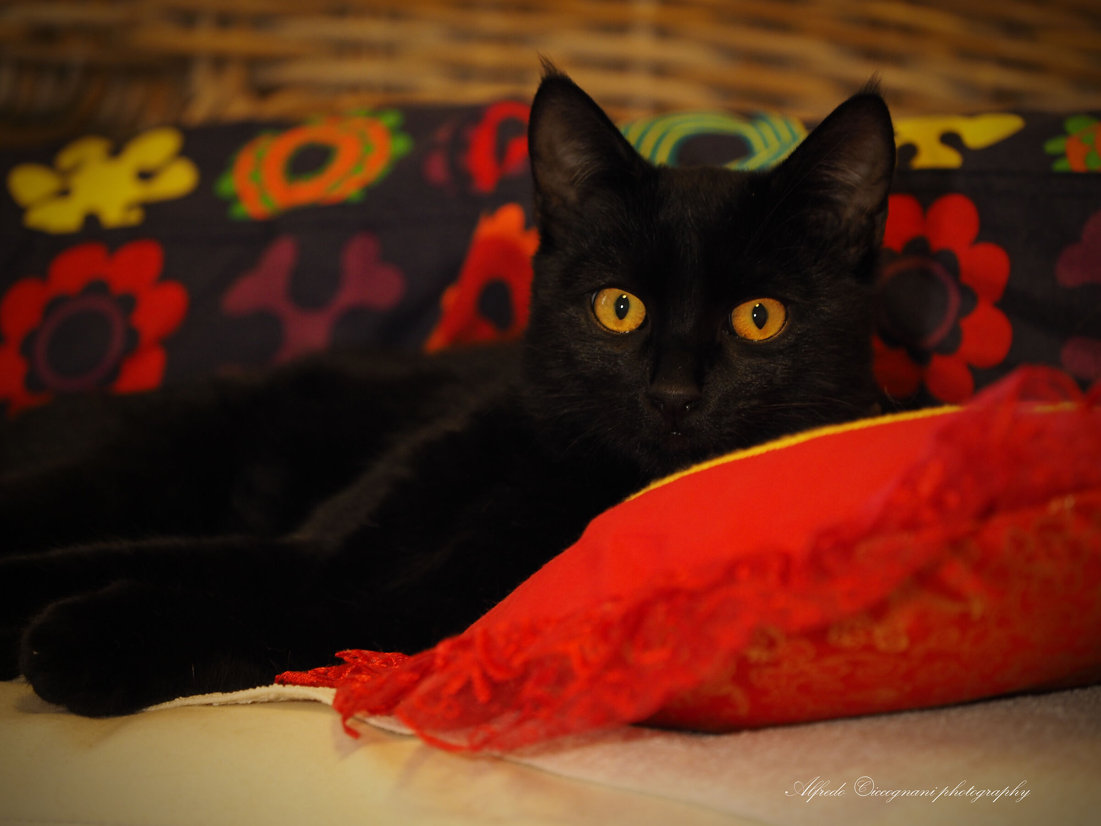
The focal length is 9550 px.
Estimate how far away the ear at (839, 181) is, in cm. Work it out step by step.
Edge pixels: (879, 93), (780, 202)
True size: about 4.1 cm
Apparent size = sqrt((879 - 780)^2 + (202 - 93)^2) = 147 px
Depth = focal length * true size / apparent size = 9550 * 4.1 / 147 = 266.4 cm
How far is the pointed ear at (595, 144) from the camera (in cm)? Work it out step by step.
Edge pixels: (552, 65), (552, 241)
True size: about 5.0 cm
Apparent size = 241 - 65 = 176 px
Depth = focal length * true size / apparent size = 9550 * 5.0 / 176 = 271.3 cm
